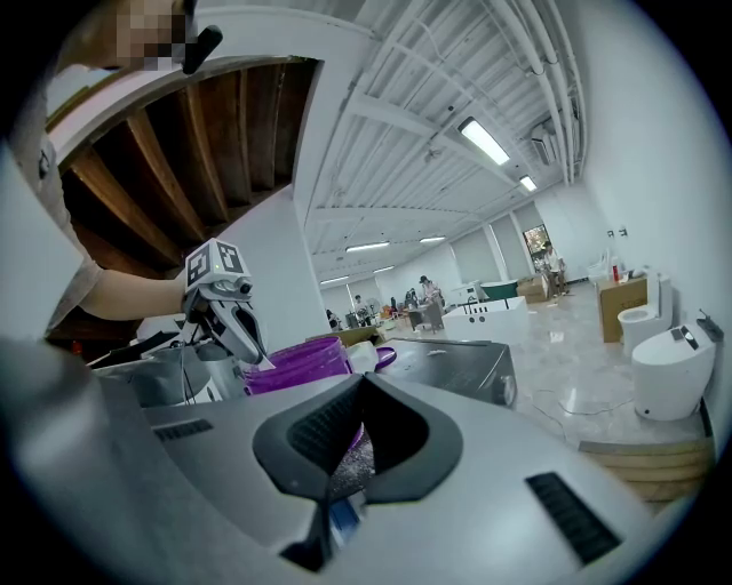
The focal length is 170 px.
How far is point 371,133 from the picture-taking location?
1.396 meters

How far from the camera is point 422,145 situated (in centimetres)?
168.6

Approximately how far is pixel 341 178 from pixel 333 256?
7.677 ft

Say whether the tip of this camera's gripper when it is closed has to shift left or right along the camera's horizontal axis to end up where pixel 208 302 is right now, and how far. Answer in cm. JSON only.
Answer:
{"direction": "left", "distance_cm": 21.2}

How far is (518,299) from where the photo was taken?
225.4 centimetres

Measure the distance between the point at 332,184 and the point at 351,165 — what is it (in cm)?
37.4

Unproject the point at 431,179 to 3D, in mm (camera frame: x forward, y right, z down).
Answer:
(2446, 1051, -1814)

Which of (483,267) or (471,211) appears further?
(483,267)

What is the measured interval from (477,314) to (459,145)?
2.428 m

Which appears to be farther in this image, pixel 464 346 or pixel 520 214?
pixel 520 214

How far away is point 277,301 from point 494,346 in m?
1.566

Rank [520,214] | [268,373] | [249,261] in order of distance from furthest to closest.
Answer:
1. [520,214]
2. [249,261]
3. [268,373]

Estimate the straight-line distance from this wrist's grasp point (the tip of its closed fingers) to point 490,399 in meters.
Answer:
0.326

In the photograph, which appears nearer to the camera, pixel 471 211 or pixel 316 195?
pixel 316 195

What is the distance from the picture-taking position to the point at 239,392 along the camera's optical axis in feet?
2.761

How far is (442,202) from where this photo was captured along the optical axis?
10.877ft

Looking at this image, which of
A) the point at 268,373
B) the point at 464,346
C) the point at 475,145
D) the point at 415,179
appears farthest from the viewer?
the point at 415,179

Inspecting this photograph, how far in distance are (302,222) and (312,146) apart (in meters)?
1.239

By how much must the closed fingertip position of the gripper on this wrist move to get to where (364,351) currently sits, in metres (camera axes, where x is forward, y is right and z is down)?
(0.384, -0.003, 0.126)

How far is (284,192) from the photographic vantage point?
1634mm

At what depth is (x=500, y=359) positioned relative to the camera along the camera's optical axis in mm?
309

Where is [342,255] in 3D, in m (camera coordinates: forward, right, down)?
(4.122, -0.608, -0.859)

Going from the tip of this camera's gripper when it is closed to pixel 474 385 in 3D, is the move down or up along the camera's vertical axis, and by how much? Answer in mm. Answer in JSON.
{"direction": "down", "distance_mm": 123}

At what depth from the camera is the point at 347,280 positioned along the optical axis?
4684 mm

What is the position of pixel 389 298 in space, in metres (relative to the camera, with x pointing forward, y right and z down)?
(5.417, 0.694, 0.261)

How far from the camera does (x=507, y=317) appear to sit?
6.910ft

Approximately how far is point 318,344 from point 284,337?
1285mm
